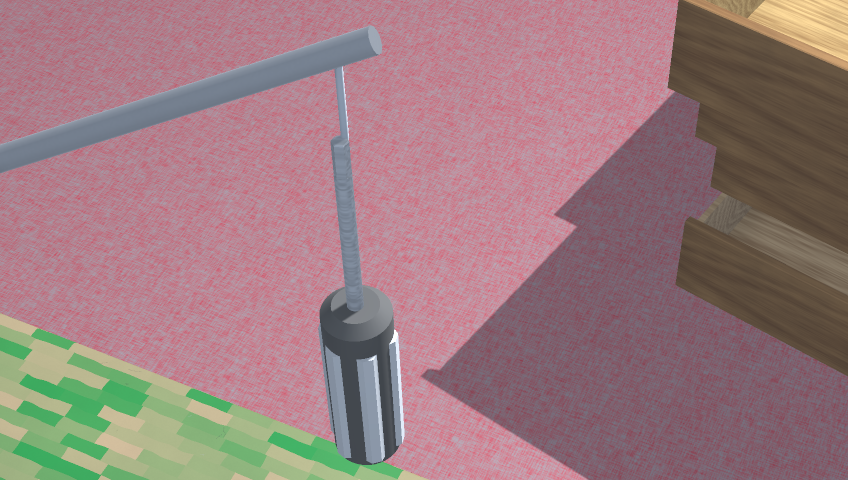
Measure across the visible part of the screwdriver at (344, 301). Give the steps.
True size ~ 1.6 cm
Edge pixels: (322, 304), (385, 296)
Size in pixels = sqrt((385 - 322)**2 + (304 - 296)**2) = 64 px
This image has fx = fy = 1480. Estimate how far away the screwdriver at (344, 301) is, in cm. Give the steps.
Distance = focal length * true size / size in pixels = 1480 * 1.6 / 64 = 37.0 cm
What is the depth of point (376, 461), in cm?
39.2
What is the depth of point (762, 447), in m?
1.884
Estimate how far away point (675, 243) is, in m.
2.123
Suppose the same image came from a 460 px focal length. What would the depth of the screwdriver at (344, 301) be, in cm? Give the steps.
Distance = focal length * true size / size in pixels = 460 * 1.6 / 64 = 11.5 cm
